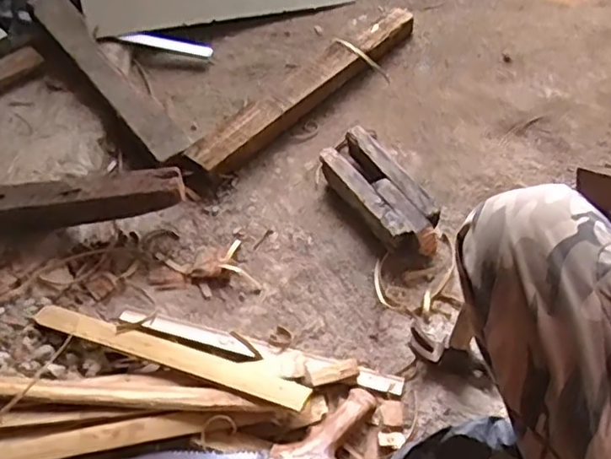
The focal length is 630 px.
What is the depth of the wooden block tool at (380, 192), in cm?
99.6
